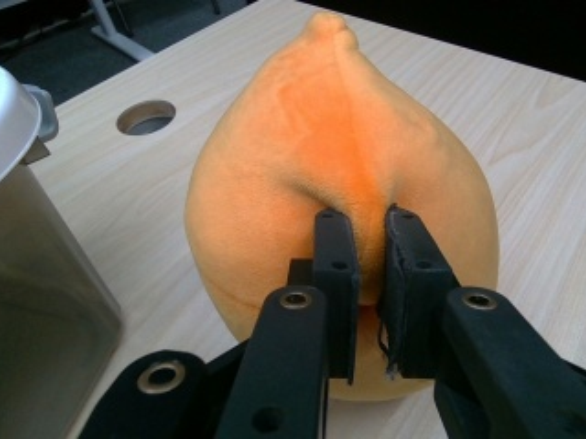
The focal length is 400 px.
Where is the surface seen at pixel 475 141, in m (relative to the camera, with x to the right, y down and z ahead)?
(0.138, -0.059, 0.289)

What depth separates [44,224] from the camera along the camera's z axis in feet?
0.517

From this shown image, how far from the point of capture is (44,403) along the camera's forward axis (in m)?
0.176

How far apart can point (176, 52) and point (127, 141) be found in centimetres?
14.4

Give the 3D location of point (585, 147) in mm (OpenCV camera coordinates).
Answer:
(215, -53, 272)

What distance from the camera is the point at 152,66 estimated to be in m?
0.406

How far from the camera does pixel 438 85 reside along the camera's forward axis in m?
0.340

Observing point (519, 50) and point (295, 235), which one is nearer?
point (295, 235)

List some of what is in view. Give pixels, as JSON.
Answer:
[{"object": "orange teardrop-shaped plush", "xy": [345, 138]}]

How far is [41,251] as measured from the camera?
0.158 meters

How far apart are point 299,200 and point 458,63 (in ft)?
1.106

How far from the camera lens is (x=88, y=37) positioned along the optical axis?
1.930m

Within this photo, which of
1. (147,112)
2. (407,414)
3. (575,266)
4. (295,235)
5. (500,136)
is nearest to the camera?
(295,235)

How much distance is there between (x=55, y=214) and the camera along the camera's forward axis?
6.50 inches

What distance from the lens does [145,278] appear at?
0.242 metres

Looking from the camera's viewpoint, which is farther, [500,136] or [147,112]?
[147,112]

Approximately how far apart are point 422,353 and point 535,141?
0.273 meters

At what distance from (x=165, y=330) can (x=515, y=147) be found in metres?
0.266
